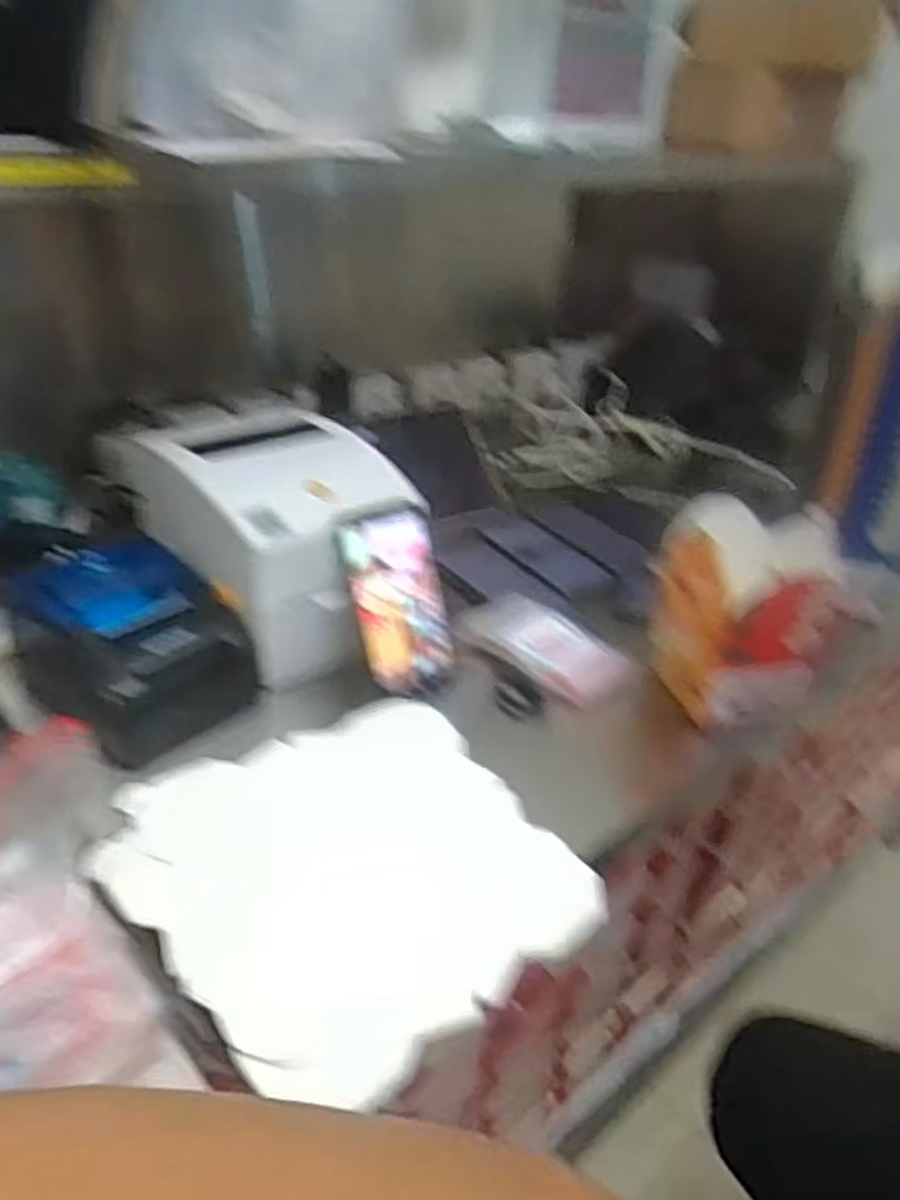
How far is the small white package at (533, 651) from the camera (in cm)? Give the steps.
Opposite edges: (477, 606), (611, 693)
Real size across the view ≈ 14.7 cm
Size in pixels = √((611 - 477)² + (693 - 606)²) = 160 px
Focal length ≈ 870 px
Depth = focal length · real size / size in pixels = 870 · 14.7 / 160 = 79.9 cm
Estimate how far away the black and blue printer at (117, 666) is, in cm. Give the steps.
Opposite edges: (56, 552), (169, 753)
Real size across the view ≈ 18.6 cm
Size in pixels = √((169 - 56)² + (753 - 552)²) = 231 px
Depth = focal length · real size / size in pixels = 870 · 18.6 / 231 = 70.1 cm
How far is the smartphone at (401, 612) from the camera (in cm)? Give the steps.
Opposite edges: (377, 510), (417, 693)
Real size across the view ≈ 15.7 cm
Size in pixels = √((417 - 377)² + (693 - 510)²) = 187 px
Depth = focal length · real size / size in pixels = 870 · 15.7 / 187 = 73.0 cm
